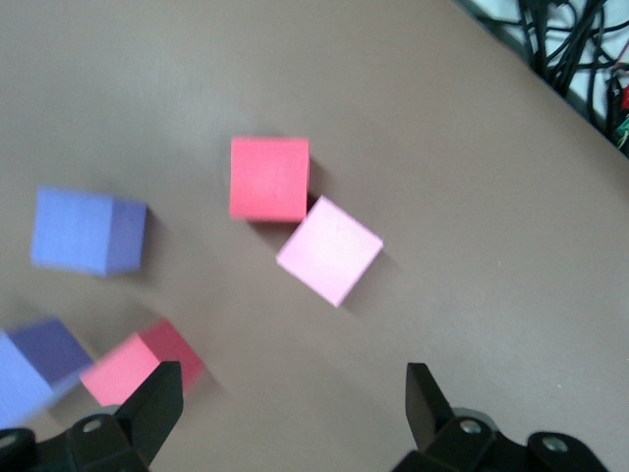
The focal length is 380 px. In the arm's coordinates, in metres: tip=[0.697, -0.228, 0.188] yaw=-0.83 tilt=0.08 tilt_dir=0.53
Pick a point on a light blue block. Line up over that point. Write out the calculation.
Light blue block: at (90, 233)
Where the gripper would land: (303, 305)
Error right in the picture ≈ -0.164 m
Error up in the picture ≈ 0.069 m
Picture right, in the arm's axes = (cos(yaw), sin(yaw)) = (cos(-0.83), sin(-0.83)) = (0.675, -0.738)
Picture up, in the arm's axes = (-sin(yaw), cos(yaw)) = (0.738, 0.675)
Move = error right * picture right + error up * picture up = -0.164 * (0.675, -0.738) + 0.069 * (0.738, 0.675) = (-0.060, 0.168) m
Goal = tip + move = (0.697, -0.228) + (-0.060, 0.168) = (0.637, -0.060) m
Length of the move = sqrt((-0.060)^2 + 0.168^2) = 0.178 m
Already lined up (within 0.02 m)? 0.178 >= 0.02, so no
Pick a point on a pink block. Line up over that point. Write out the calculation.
Pink block: at (330, 250)
Where the gripper would land: (303, 305)
Error right in the picture ≈ 0.023 m
Error up in the picture ≈ 0.053 m
Picture right, in the arm's axes = (cos(yaw), sin(yaw)) = (cos(-0.83), sin(-0.83)) = (0.675, -0.738)
Picture up, in the arm's axes = (-sin(yaw), cos(yaw)) = (0.738, 0.675)
Move = error right * picture right + error up * picture up = 0.023 * (0.675, -0.738) + 0.053 * (0.738, 0.675) = (0.055, 0.019) m
Goal = tip + move = (0.697, -0.228) + (0.055, 0.019) = (0.752, -0.209) m
Length of the move = sqrt(0.055^2 + 0.019^2) = 0.058 m
Already lined up (within 0.02 m)? 0.058 >= 0.02, so no
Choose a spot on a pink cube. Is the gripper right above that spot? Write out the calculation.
Pink cube: at (114, 378)
Where the gripper would land: (303, 305)
Error right in the picture ≈ -0.149 m
Error up in the picture ≈ -0.045 m
Picture right, in the arm's axes = (cos(yaw), sin(yaw)) = (cos(-0.83), sin(-0.83)) = (0.675, -0.738)
Picture up, in the arm's axes = (-sin(yaw), cos(yaw)) = (0.738, 0.675)
Move = error right * picture right + error up * picture up = -0.149 * (0.675, -0.738) + (-0.045) * (0.738, 0.675) = (-0.134, 0.080) m
Goal = tip + move = (0.697, -0.228) + (-0.134, 0.080) = (0.563, -0.148) m
Length of the move = sqrt((-0.134)^2 + 0.080^2) = 0.156 m
Lined up (within 0.02 m)? 0.156 >= 0.02, so no
